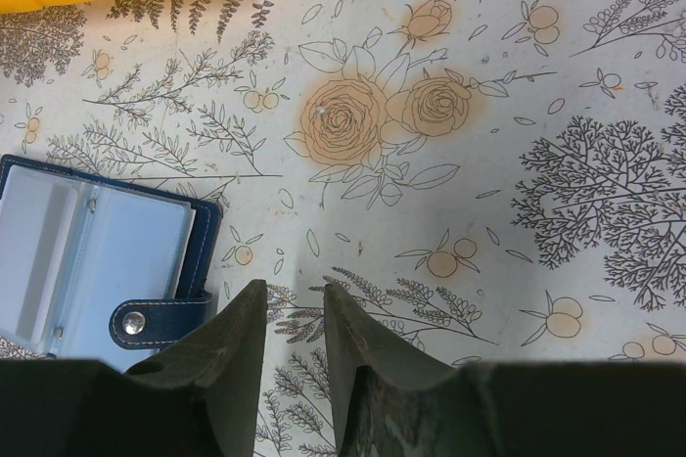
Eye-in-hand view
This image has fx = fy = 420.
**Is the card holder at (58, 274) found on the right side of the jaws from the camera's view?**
No.

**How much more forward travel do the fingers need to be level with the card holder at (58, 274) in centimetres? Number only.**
5

